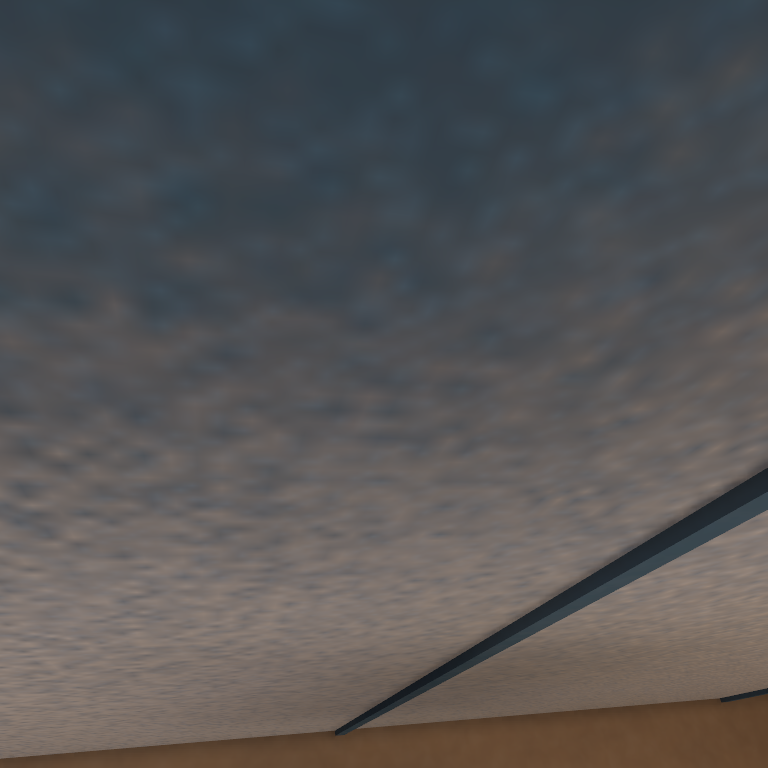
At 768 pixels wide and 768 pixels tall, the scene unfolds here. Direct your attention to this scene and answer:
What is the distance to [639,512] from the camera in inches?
15.87

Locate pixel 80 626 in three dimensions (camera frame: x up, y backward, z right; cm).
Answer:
(-20.3, -51.5, -25.4)

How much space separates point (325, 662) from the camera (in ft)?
2.50

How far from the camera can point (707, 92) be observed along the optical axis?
15.1 cm

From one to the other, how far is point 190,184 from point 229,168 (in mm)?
12

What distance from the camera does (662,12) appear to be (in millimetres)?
134

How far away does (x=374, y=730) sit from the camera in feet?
5.36

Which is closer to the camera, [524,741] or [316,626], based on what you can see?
[316,626]

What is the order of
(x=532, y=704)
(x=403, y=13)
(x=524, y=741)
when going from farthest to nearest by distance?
(x=524, y=741), (x=532, y=704), (x=403, y=13)

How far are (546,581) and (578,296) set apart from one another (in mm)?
382

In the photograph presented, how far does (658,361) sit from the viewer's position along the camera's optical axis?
9.90 inches

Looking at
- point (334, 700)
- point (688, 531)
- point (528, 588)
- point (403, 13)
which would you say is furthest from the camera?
point (334, 700)

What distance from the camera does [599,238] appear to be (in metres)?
0.19

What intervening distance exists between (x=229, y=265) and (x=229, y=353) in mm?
45

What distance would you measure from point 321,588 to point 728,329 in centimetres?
35.8

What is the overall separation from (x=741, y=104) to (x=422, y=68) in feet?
0.27

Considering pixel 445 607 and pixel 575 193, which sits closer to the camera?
pixel 575 193

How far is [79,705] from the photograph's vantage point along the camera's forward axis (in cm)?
87.0

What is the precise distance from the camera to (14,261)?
6.93 inches

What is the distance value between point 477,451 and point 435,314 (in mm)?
113

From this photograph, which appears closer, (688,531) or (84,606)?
(688,531)

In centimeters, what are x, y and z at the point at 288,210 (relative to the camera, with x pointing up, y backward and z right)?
(4.8, -17.0, -2.6)

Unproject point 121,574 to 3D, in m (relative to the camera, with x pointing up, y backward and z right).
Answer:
(-0.128, -0.413, -0.176)
